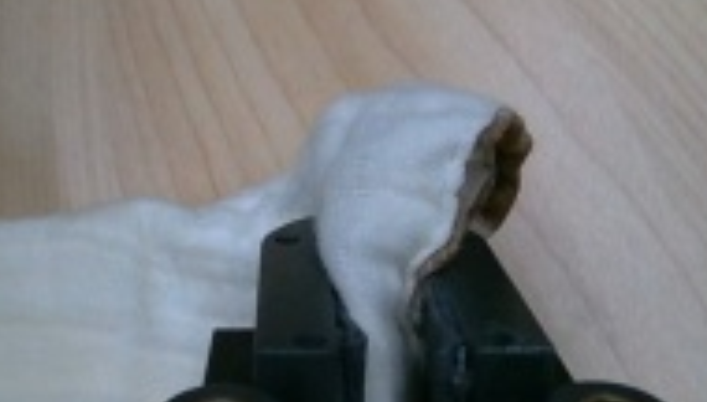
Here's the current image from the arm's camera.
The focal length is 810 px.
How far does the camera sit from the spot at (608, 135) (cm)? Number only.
13.9

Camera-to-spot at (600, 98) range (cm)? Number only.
14.2

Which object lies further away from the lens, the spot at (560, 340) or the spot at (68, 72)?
spot at (68, 72)

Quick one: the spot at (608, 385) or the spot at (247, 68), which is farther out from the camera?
spot at (247, 68)

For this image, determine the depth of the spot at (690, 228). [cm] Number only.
13.0

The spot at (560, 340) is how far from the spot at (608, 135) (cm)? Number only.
3.8

